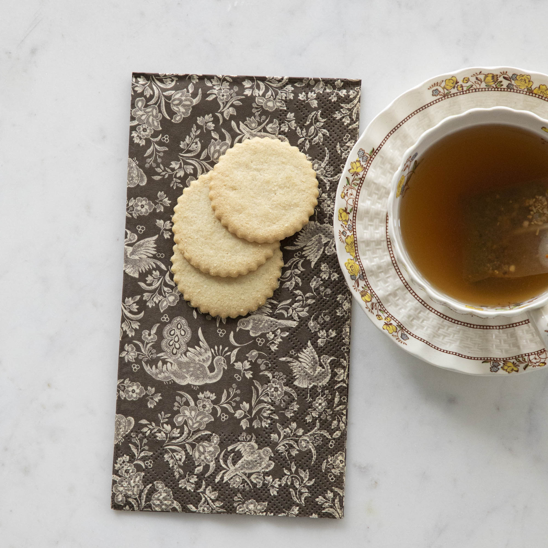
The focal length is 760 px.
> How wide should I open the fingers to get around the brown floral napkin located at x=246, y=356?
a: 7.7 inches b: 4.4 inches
b
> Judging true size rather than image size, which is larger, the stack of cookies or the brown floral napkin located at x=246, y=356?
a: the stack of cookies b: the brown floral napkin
b
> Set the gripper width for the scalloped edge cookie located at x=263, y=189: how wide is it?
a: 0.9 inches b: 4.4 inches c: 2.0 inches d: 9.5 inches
c
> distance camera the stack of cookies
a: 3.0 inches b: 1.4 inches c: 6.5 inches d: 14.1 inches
d
